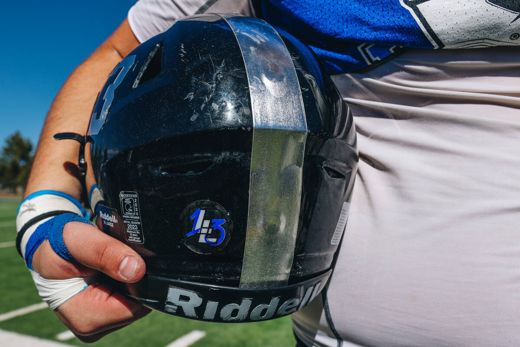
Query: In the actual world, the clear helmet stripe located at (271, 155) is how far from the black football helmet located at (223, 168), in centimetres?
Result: They're about 4.2 cm apart.
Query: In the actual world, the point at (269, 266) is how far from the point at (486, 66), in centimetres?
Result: They're about 28.0 cm apart.
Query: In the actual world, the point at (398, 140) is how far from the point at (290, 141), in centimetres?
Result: They're about 14.3 cm apart.
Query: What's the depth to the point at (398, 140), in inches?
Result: About 19.7 in from the camera.
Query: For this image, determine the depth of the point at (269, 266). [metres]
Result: Its depth is about 0.433 m.
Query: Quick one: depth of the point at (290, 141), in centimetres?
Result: 41.5 cm, roughly.
